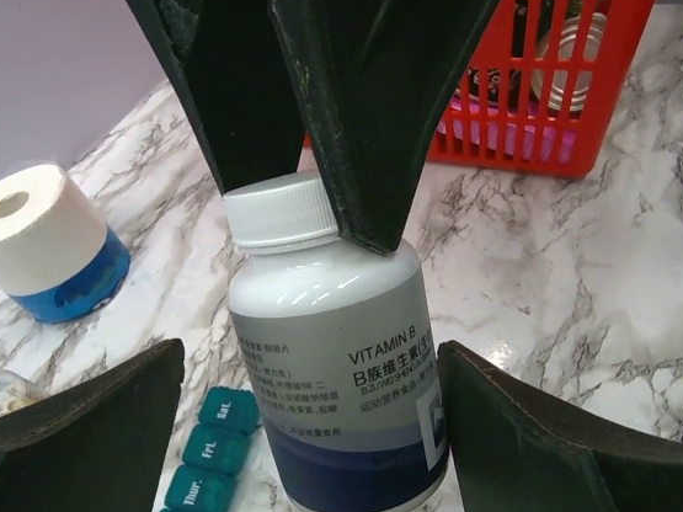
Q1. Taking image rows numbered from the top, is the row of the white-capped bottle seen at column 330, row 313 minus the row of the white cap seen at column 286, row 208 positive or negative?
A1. Positive.

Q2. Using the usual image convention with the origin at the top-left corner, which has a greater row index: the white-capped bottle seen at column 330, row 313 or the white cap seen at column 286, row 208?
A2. The white-capped bottle.

